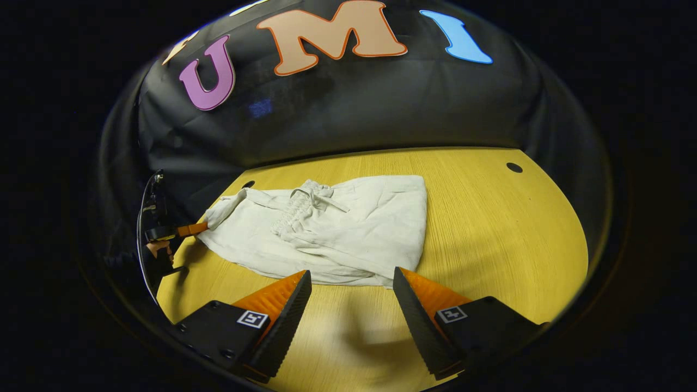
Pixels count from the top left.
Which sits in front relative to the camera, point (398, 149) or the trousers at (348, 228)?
The trousers at (348, 228).
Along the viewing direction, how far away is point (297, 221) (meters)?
0.318 m.
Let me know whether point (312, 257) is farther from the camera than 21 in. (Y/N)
N.
